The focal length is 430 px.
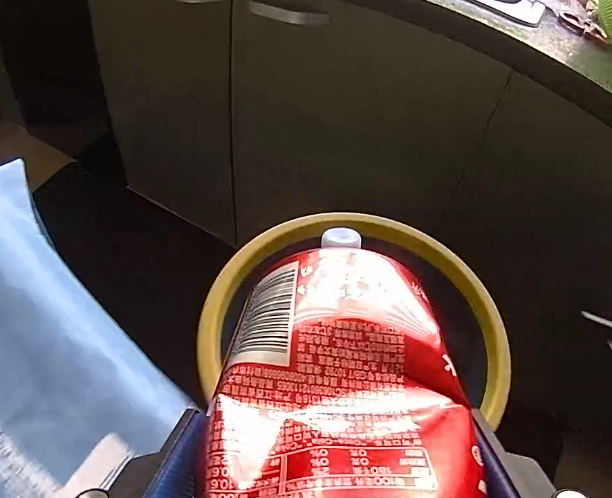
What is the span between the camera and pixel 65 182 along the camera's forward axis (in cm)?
125.8

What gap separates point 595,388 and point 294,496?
2.851ft

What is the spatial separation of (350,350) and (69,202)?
135.8 centimetres

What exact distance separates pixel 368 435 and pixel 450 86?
0.503m

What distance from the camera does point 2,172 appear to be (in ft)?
1.083

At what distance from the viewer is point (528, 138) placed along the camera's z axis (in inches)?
18.42

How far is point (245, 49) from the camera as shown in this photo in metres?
0.618

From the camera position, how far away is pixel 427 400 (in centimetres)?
9.3

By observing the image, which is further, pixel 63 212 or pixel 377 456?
pixel 63 212

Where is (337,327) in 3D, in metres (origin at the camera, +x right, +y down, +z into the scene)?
(0.008, 0.020, 0.107)

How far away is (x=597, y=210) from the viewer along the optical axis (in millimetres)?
466

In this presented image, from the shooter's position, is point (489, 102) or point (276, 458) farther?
point (489, 102)

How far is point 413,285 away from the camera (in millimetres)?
129

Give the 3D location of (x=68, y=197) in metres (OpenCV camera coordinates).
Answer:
(-0.763, -0.188, 1.218)

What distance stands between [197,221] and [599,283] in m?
0.923

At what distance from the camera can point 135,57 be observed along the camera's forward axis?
0.761m

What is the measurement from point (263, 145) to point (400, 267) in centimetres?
65.8

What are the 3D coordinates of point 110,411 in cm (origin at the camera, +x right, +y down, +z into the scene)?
(-10.9, 8.4, 20.3)

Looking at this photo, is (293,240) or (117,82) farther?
(117,82)

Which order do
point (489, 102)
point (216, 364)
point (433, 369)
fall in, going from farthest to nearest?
point (489, 102) → point (216, 364) → point (433, 369)

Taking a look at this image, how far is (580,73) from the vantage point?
37.1 cm

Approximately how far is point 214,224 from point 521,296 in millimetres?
726

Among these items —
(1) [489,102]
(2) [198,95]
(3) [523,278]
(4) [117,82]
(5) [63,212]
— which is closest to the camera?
(1) [489,102]
